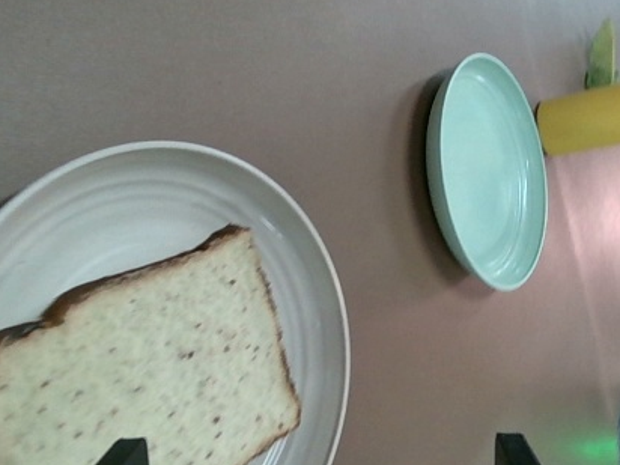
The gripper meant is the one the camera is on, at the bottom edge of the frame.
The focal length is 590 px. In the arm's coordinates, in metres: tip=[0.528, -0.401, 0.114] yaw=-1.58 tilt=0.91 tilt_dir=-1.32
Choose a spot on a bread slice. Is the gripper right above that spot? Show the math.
Bread slice: at (163, 351)
Going straight down, the gripper lands at: (131, 407)
Offset right in the image ≈ 0.015 m
Offset up in the image ≈ 0.021 m
Image right, in the arm's axes = (cos(yaw), sin(yaw)) = (cos(-1.58), sin(-1.58)) = (-0.009, -1.000)
Image up, in the arm's axes = (-sin(yaw), cos(yaw)) = (1.000, -0.009)
Move = offset right * image right + offset up * image up = 0.015 * (-0.009, -1.000) + 0.021 * (1.000, -0.009) = (0.021, -0.015) m
Target = tip + move = (0.528, -0.401) + (0.021, -0.015) = (0.549, -0.416) m
Length of the move = sqrt(0.021^2 + (-0.015)^2) = 0.026 m
Lined up (within 0.02 m)? 0.026 >= 0.02, so no
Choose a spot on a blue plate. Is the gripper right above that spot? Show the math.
Blue plate: at (483, 148)
Going straight down, the gripper lands at: (131, 407)
Offset right in the image ≈ 0.342 m
Offset up in the image ≈ 0.171 m
Image right, in the arm's axes = (cos(yaw), sin(yaw)) = (cos(-1.58), sin(-1.58)) = (-0.009, -1.000)
Image up, in the arm's axes = (-sin(yaw), cos(yaw)) = (1.000, -0.009)
Move = offset right * image right + offset up * image up = 0.342 * (-0.009, -1.000) + 0.171 * (1.000, -0.009) = (0.168, -0.344) m
Target = tip + move = (0.528, -0.401) + (0.168, -0.344) = (0.696, -0.745) m
Length of the move = sqrt(0.168^2 + (-0.344)^2) = 0.383 m
Lined up (within 0.02 m)? 0.383 >= 0.02, so no
